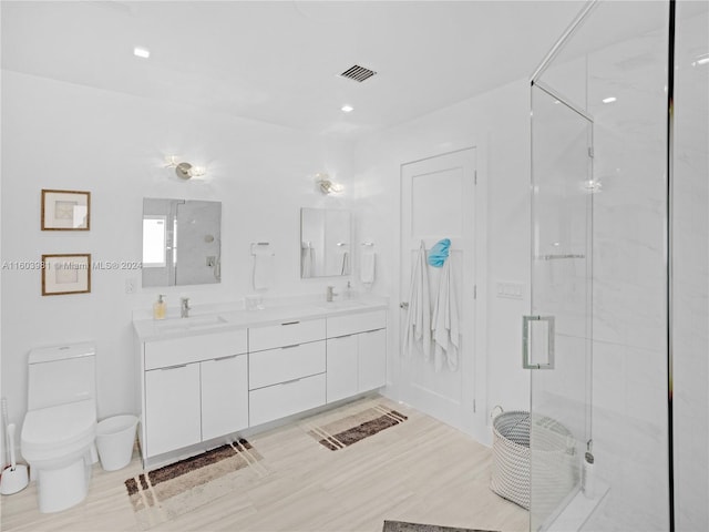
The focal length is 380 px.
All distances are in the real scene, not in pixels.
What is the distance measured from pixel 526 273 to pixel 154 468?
2.73 meters

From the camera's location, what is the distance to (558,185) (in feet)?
5.74

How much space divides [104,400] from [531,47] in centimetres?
358

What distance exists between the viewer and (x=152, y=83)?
8.36 ft

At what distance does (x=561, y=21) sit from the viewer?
1881mm

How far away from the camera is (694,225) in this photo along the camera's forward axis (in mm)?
1477

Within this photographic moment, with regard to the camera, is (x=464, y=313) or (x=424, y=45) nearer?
(x=424, y=45)

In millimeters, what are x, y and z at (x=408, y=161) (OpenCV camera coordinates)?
(473, -922, 3320)

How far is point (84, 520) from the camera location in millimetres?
1939

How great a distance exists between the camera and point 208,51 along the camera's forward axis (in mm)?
2141

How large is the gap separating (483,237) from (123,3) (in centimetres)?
245

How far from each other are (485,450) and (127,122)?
3475mm

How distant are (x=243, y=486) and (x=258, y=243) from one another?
187cm

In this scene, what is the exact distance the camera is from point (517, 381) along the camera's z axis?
2.57 metres

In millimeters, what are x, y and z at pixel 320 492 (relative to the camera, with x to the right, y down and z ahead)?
(-195, 1310, 2180)

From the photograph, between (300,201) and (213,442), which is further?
(300,201)

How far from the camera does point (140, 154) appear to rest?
279 centimetres

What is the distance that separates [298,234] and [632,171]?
105 inches

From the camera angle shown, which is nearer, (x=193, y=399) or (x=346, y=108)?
(x=193, y=399)

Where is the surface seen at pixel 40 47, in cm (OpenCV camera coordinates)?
(-174, -121, 209)

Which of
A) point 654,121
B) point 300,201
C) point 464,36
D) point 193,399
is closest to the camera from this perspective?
point 654,121

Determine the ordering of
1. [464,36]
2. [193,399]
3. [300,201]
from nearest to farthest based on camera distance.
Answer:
[464,36] → [193,399] → [300,201]

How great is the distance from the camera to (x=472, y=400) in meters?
2.84
